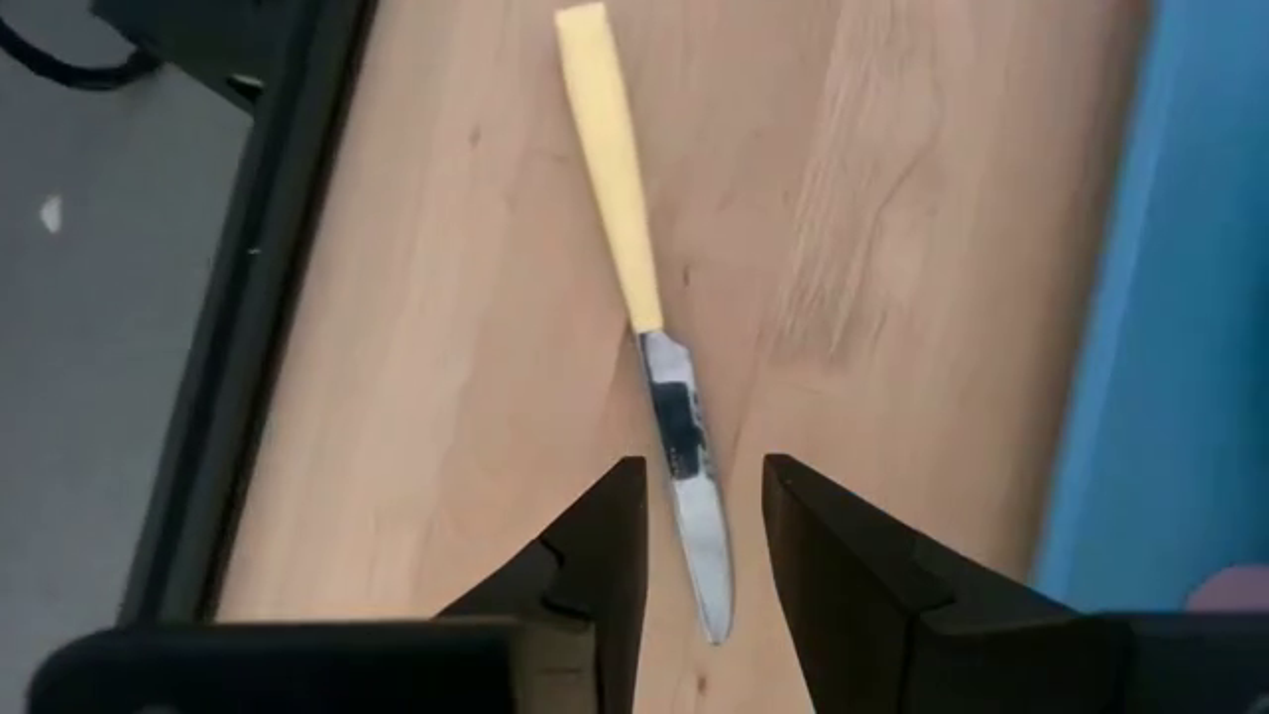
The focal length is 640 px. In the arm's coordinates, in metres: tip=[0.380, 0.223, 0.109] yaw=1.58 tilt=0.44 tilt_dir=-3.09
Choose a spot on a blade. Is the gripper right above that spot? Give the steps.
Blade: at (691, 461)
Spot straight below the gripper: (678, 450)
Offset right in the picture ≈ 0.004 m
Offset up in the picture ≈ -0.004 m
Picture right, in the arm's axes = (cos(yaw), sin(yaw)) = (cos(1.58), sin(1.58)) = (-0.009, 1.000)
Picture up, in the arm's axes = (-sin(yaw), cos(yaw)) = (-1.000, -0.009)
Move = offset right * picture right + offset up * picture up = 0.004 * (-0.009, 1.000) + (-0.004) * (-1.000, -0.009) = (0.004, 0.004) m
Goal = tip + move = (0.380, 0.223) + (0.004, 0.004) = (0.384, 0.227) m
Distance to move = sqrt(0.004^2 + 0.004^2) = 0.006 m
Lined up (within 0.02 m)? 0.006 < 0.02, so yes
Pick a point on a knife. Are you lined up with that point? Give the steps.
Knife: at (665, 377)
Spot straight below the gripper: (678, 450)
Offset right in the picture ≈ -0.005 m
Offset up in the picture ≈ 0.024 m
Picture right, in the arm's axes = (cos(yaw), sin(yaw)) = (cos(1.58), sin(1.58)) = (-0.009, 1.000)
Picture up, in the arm's axes = (-sin(yaw), cos(yaw)) = (-1.000, -0.009)
Move = offset right * picture right + offset up * picture up = -0.005 * (-0.009, 1.000) + 0.024 * (-1.000, -0.009) = (-0.024, -0.005) m
Goal = tip + move = (0.380, 0.223) + (-0.024, -0.005) = (0.356, 0.218) m
Distance to move = sqrt((-0.024)^2 + (-0.005)^2) = 0.025 m
Lined up (within 0.02 m)? 0.025 >= 0.02, so no
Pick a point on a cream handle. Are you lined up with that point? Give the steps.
Cream handle: at (607, 161)
Spot straight below the gripper: (678, 450)
Offset right in the picture ≈ -0.023 m
Offset up in the picture ≈ 0.096 m
Picture right, in the arm's axes = (cos(yaw), sin(yaw)) = (cos(1.58), sin(1.58)) = (-0.009, 1.000)
Picture up, in the arm's axes = (-sin(yaw), cos(yaw)) = (-1.000, -0.009)
Move = offset right * picture right + offset up * picture up = -0.023 * (-0.009, 1.000) + 0.096 * (-1.000, -0.009) = (-0.096, -0.024) m
Goal = tip + move = (0.380, 0.223) + (-0.096, -0.024) = (0.284, 0.199) m
Distance to move = sqrt((-0.096)^2 + (-0.024)^2) = 0.099 m
Lined up (within 0.02 m)? 0.099 >= 0.02, so no
